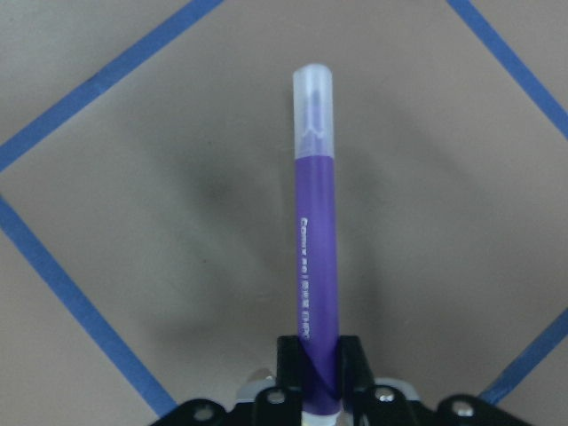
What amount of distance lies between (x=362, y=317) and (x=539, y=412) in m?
0.099

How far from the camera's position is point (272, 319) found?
195 mm

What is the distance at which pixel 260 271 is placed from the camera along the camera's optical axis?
19.7 cm

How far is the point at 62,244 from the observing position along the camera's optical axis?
19.1 centimetres

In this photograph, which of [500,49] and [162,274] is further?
[500,49]

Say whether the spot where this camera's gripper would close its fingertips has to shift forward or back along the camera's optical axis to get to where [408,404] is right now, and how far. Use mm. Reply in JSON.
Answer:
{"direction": "back", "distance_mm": 50}

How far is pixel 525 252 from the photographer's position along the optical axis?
206 mm

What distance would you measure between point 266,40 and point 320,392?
0.536ft

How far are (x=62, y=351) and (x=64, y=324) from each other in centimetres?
1.2

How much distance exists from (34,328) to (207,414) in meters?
0.126

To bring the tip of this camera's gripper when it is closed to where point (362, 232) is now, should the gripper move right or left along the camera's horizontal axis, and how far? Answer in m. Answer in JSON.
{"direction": "right", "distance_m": 0.025}

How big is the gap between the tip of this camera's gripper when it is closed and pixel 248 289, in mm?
51

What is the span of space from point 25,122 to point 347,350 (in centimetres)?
17.9

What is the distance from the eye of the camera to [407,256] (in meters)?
0.202

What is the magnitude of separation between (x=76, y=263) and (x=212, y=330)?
7.0 centimetres

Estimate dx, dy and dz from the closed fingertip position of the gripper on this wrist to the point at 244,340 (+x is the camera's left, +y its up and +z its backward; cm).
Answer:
(3.2, -0.2, -3.3)

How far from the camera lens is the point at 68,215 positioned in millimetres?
193

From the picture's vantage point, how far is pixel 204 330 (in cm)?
19.3

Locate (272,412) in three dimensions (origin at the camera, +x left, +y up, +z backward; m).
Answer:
(0.004, -0.051, -0.107)

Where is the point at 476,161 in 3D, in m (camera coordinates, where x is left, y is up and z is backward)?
(-0.096, 0.027, -0.208)

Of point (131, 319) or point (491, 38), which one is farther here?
point (491, 38)

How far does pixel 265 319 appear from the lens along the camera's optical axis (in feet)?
0.640

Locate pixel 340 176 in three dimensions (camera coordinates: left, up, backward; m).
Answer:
(-0.027, 0.019, -0.203)

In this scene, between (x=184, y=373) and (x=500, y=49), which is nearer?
(x=184, y=373)

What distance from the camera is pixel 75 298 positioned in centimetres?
19.0
